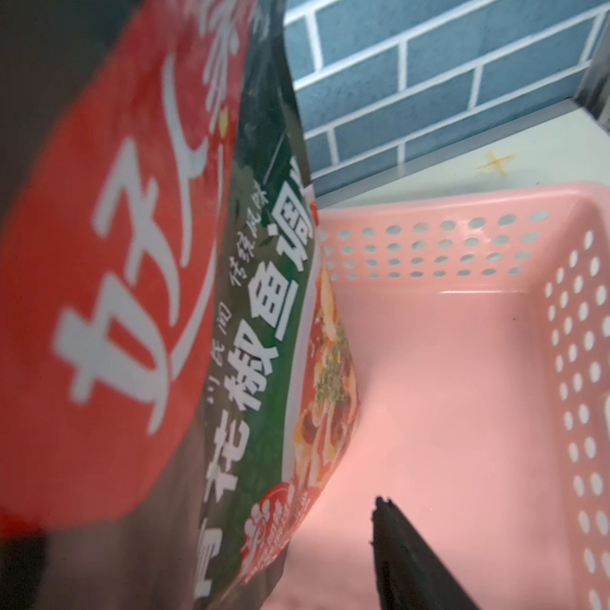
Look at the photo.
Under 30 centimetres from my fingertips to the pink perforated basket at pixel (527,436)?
yes

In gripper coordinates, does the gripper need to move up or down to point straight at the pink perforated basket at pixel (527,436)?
down

